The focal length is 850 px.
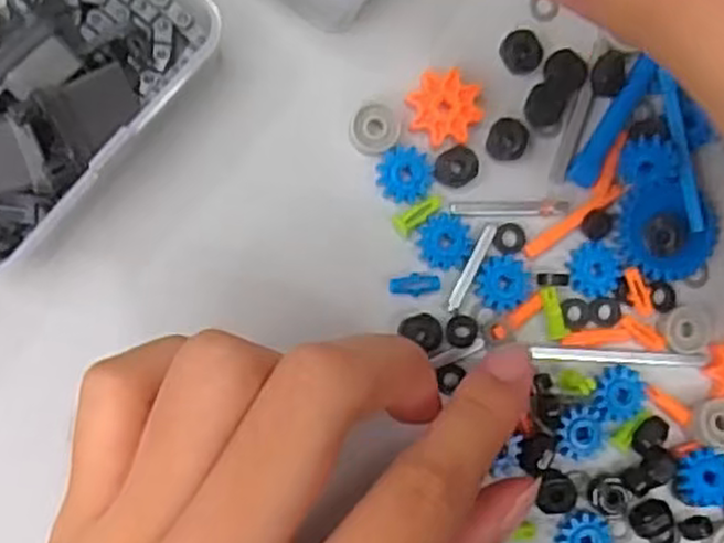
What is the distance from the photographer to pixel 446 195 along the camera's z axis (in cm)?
21.1

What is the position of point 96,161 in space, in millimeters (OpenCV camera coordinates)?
(-53, -22, 174)

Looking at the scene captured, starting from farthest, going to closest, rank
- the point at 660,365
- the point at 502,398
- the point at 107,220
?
the point at 660,365
the point at 107,220
the point at 502,398

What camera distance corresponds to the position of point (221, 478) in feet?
0.48

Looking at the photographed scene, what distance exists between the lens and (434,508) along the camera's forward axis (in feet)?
0.51

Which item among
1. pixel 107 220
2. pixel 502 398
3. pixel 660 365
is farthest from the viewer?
pixel 660 365

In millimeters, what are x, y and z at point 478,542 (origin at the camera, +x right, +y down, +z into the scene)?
(24, 56, 176)

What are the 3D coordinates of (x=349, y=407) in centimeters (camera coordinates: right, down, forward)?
(-0.2, 2.4, 15.3)

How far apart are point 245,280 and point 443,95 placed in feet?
0.21

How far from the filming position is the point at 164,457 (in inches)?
5.98

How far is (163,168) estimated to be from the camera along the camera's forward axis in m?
0.20

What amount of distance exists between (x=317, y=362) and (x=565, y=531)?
9.7cm

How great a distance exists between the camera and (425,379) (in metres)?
0.18

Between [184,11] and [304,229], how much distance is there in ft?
0.18

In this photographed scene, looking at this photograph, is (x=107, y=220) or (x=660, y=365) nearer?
(x=107, y=220)

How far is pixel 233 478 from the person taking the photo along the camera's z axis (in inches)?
5.72

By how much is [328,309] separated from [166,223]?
0.142 ft

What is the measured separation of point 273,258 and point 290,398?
64 millimetres

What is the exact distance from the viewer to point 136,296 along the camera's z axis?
20.2 cm

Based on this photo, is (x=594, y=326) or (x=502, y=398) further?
(x=594, y=326)

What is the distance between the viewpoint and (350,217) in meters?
0.21

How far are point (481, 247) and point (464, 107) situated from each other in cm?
3.4
